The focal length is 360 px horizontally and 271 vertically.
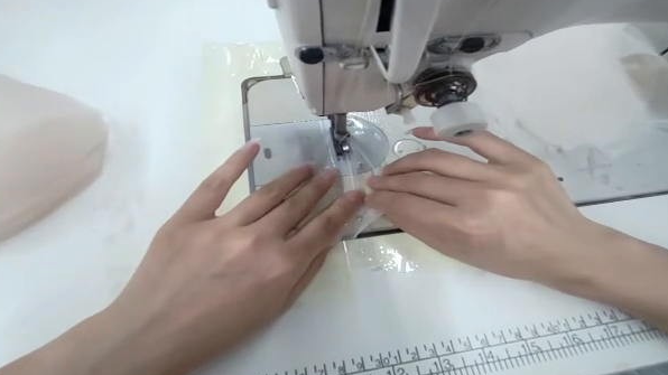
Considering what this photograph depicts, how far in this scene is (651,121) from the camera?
26.7cm

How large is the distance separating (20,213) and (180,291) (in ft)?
0.44

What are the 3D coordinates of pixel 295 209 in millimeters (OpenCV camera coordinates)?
(-21, 16, 207)

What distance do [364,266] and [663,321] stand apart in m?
0.16

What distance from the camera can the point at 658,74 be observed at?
10.17 inches

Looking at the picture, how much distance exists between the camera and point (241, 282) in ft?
0.55

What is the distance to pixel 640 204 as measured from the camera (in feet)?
0.80

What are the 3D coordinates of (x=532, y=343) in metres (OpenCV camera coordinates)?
(0.112, 0.116, 0.205)

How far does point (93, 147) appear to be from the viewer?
25.4 centimetres

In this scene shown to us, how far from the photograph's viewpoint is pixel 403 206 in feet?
0.62

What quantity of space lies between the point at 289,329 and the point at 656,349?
0.21 meters

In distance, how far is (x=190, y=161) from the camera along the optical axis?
260 mm

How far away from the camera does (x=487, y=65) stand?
279mm

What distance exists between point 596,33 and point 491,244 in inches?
11.78

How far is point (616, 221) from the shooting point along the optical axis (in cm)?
23.9

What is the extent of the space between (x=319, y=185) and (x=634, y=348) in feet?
0.72

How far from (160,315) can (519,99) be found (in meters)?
0.29

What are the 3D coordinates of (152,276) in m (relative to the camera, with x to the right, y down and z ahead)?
(-0.082, 0.052, 0.174)
